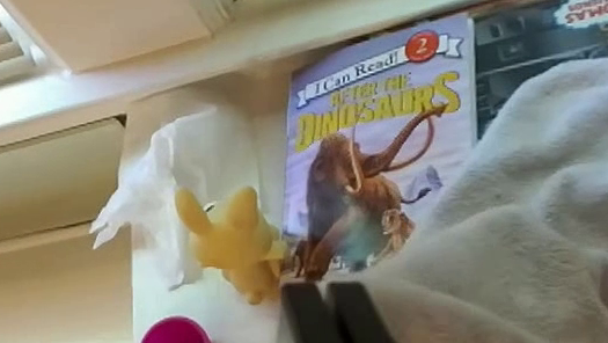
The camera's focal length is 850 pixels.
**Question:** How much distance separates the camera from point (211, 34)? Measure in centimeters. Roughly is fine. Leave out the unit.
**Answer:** 70

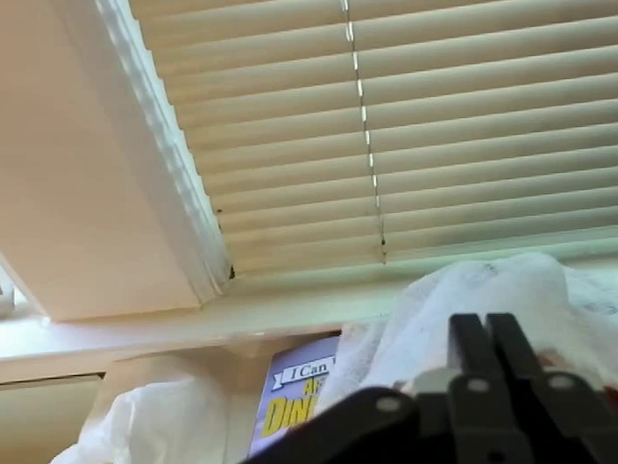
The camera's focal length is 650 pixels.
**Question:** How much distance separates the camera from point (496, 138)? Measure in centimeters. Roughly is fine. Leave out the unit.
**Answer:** 44

